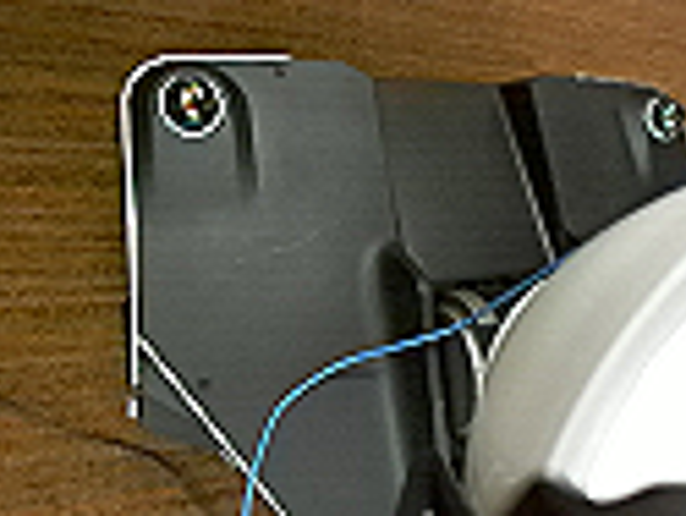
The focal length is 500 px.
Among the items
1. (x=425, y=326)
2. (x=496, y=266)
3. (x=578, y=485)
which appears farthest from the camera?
(x=496, y=266)

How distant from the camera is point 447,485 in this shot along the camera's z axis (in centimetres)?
10.3

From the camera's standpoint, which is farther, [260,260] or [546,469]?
[260,260]

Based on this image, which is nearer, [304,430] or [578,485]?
[578,485]

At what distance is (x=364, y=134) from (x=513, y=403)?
38.4 centimetres

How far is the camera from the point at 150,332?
1.292 ft

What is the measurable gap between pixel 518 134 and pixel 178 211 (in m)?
0.387

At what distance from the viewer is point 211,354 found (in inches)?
15.72

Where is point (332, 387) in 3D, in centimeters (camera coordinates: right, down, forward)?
(-0.8, 10.6, 41.0)

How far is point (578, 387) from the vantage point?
0.373 feet

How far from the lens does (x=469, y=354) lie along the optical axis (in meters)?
0.360

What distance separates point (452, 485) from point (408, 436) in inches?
12.64

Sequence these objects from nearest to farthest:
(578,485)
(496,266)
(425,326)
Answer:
(578,485) → (425,326) → (496,266)

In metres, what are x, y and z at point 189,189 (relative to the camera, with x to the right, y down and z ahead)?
(-0.127, -0.057, 0.427)

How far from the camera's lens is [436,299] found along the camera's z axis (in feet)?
1.322

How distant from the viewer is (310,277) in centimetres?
43.1

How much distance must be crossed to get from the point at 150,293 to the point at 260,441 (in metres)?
0.143

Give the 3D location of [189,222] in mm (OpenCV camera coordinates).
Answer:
(-126, -29, 421)

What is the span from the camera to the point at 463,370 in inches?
14.78

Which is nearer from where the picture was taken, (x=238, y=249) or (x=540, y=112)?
(x=238, y=249)

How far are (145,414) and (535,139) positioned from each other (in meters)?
0.476

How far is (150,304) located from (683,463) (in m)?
0.363

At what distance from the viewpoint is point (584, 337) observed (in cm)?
11.9
